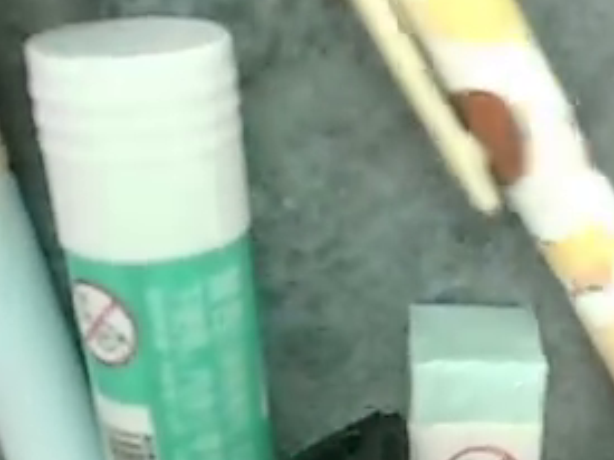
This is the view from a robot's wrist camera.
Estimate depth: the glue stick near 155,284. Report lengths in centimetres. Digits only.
10.2

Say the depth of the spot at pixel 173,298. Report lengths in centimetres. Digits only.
10.2

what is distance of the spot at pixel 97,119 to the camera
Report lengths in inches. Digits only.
3.8

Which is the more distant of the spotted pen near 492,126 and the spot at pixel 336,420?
spot at pixel 336,420

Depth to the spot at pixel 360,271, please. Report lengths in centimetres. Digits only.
11.8

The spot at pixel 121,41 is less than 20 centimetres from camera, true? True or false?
true

